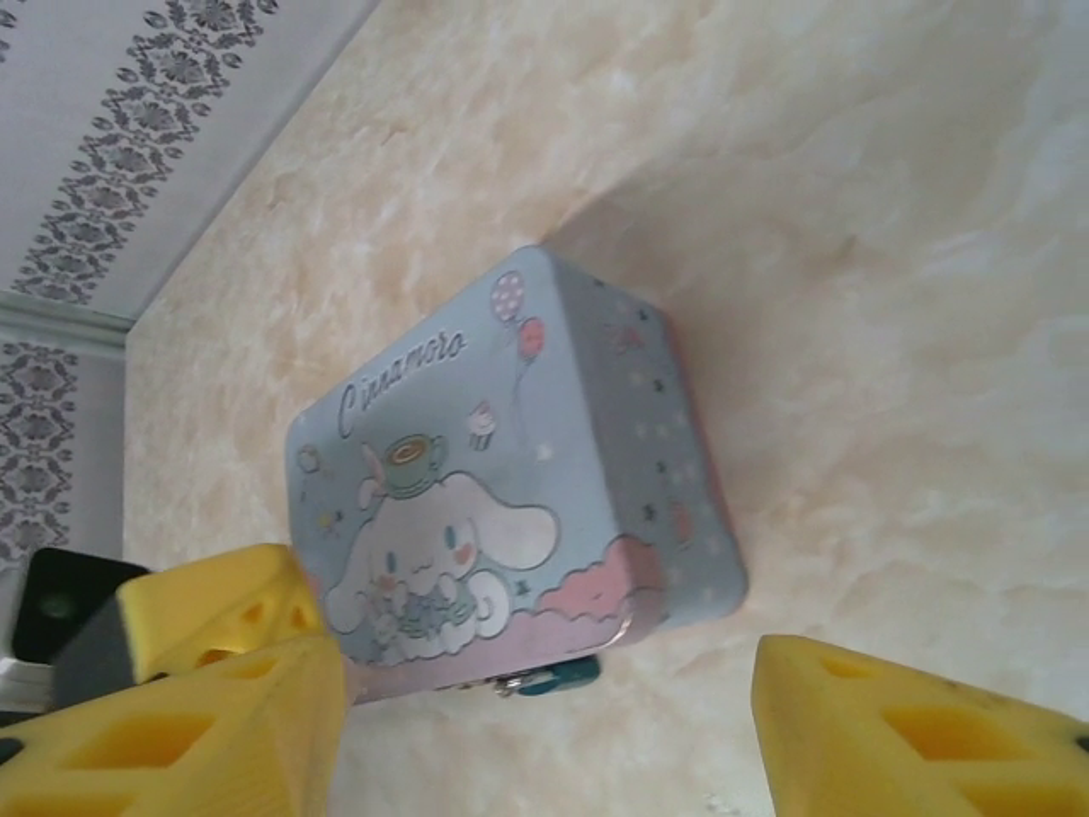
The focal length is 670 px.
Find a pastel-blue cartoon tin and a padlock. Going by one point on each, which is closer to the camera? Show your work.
Pastel-blue cartoon tin: at (511, 494), depth ≈ 21.0 cm
Padlock: at (555, 678), depth ≈ 25.1 cm
Depths: 21.0 < 25.1
Closer: pastel-blue cartoon tin
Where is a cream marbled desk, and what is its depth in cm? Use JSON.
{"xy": [885, 256], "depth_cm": 21.6}
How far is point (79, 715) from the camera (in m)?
0.07
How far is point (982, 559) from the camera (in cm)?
18.7
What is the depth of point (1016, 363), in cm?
18.8
